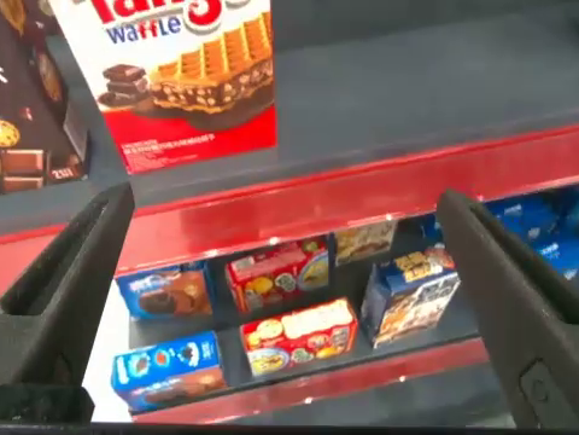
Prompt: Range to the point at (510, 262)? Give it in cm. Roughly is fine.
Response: about 10 centimetres

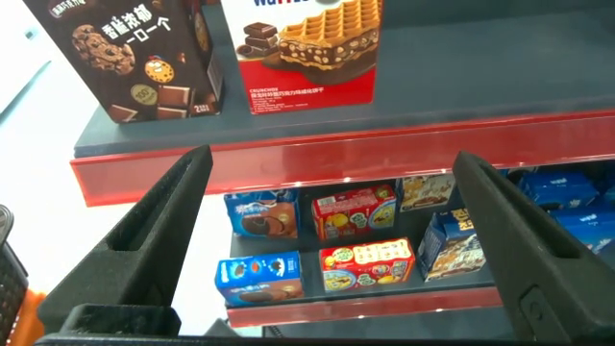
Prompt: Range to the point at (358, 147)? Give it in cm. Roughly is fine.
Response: about 21 centimetres

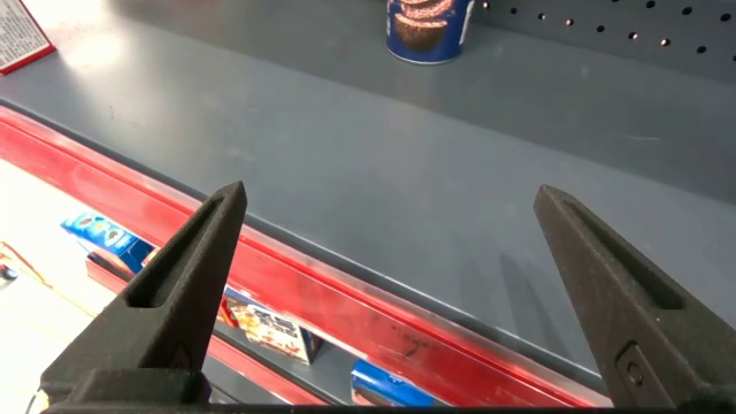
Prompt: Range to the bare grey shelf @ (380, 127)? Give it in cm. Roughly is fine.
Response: about 28 centimetres

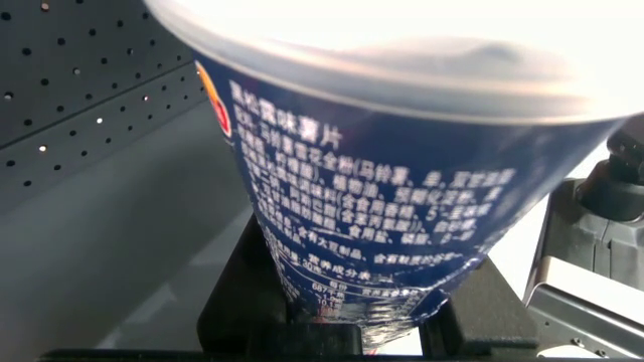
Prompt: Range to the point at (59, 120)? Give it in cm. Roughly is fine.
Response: about 28 centimetres

